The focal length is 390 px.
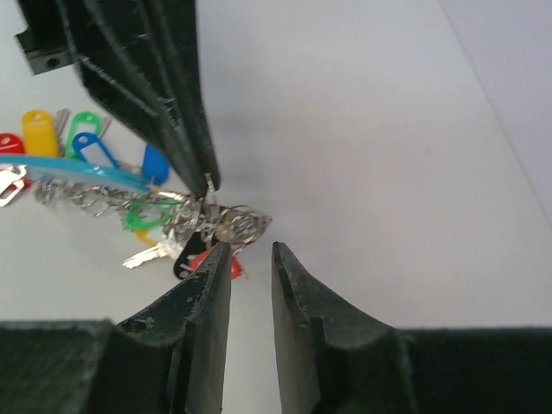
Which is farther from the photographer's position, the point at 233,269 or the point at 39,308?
the point at 233,269

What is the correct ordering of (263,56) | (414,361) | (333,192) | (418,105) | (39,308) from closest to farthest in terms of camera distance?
1. (414,361)
2. (39,308)
3. (333,192)
4. (263,56)
5. (418,105)

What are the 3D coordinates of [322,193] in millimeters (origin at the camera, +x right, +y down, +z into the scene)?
(46, -14, 392)

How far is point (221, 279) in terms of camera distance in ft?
0.352

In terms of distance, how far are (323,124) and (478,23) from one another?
14.29 inches

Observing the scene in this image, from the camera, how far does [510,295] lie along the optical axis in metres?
0.455

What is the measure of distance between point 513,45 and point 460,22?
103mm

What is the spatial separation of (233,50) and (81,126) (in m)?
0.188

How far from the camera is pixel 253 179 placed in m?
0.362

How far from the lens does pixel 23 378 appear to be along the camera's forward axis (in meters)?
0.030

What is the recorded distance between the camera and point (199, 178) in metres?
0.164

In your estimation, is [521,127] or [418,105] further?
[521,127]

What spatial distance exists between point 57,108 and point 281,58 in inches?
9.79

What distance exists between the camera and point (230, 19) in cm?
43.3

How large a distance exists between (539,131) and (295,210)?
400 millimetres

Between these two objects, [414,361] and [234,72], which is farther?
[234,72]

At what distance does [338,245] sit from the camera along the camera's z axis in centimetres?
37.5

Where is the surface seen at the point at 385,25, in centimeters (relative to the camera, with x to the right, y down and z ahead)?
(15.9, -26.5, 56.7)

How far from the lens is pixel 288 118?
0.410 meters

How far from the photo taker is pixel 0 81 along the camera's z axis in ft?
0.958

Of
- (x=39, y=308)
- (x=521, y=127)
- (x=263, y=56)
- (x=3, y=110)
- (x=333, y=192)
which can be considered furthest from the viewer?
(x=521, y=127)

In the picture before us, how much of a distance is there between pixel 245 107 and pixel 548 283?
430 mm

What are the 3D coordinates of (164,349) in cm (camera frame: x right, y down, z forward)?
(-1.2, 1.5, 4.1)
